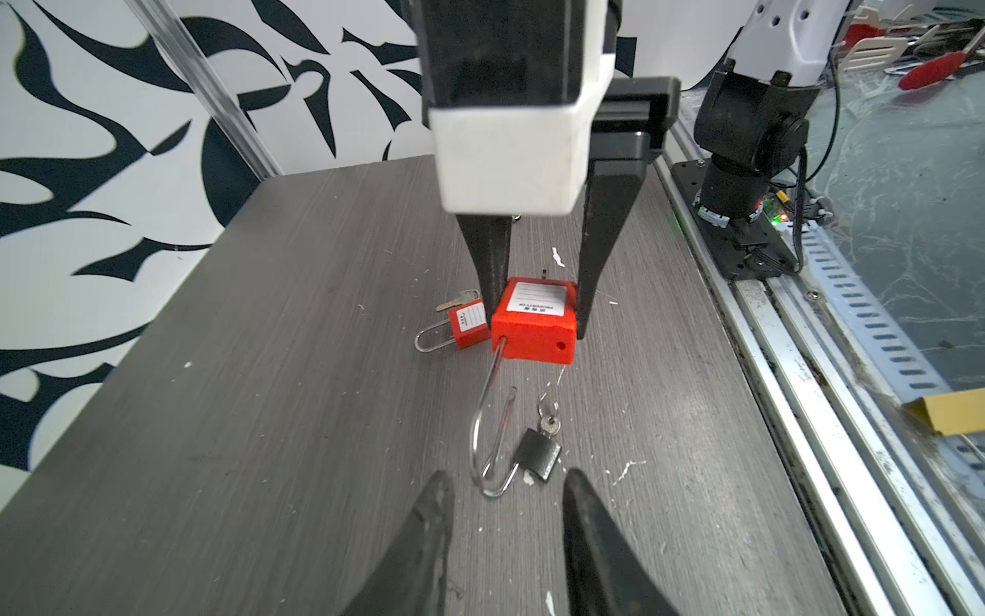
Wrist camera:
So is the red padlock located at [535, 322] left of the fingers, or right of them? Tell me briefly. For alignment with the red padlock located at [535, 322], the direction of travel is right.
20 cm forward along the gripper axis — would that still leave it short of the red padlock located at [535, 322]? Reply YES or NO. NO
